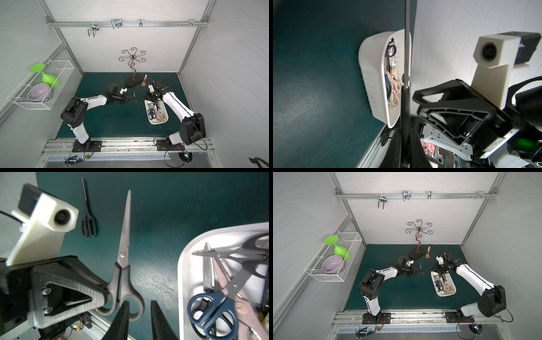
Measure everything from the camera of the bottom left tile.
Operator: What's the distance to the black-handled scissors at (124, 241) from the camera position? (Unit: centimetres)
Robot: approximately 10.3 cm
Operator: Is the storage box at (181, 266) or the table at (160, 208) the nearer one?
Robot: the storage box
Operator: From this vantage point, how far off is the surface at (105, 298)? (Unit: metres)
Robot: approximately 0.102 m
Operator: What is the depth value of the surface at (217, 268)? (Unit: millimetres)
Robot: approximately 161 mm
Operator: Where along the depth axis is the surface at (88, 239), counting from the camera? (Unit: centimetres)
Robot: approximately 33.8 cm
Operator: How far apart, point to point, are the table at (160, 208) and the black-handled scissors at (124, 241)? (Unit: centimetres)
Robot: approximately 14.1 cm
